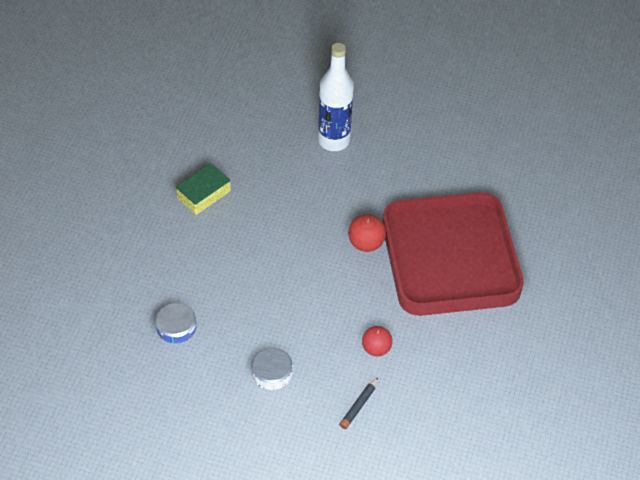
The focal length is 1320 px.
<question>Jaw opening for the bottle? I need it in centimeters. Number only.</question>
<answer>7</answer>
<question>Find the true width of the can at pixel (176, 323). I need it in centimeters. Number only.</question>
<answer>8</answer>
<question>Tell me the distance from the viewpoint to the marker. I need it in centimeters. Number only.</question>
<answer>268</answer>
